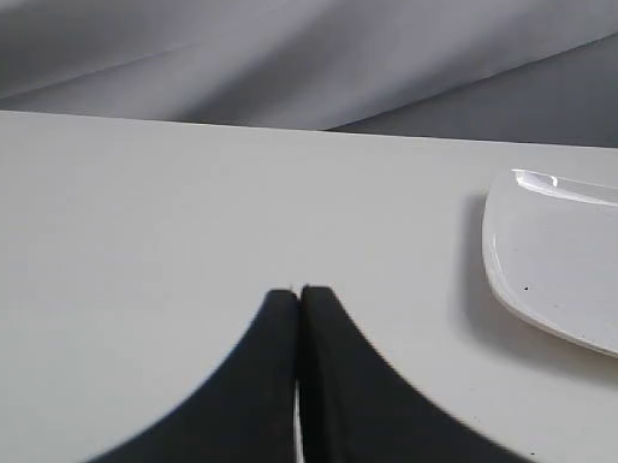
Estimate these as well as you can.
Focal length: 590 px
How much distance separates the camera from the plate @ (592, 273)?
approx. 0.450 meters

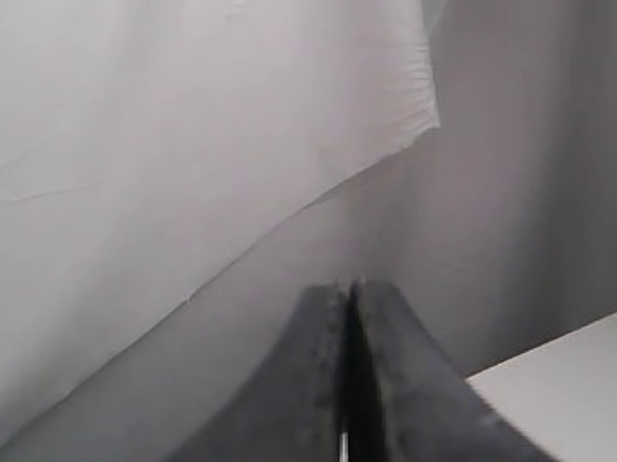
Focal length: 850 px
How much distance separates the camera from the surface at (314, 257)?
approx. 0.911 meters

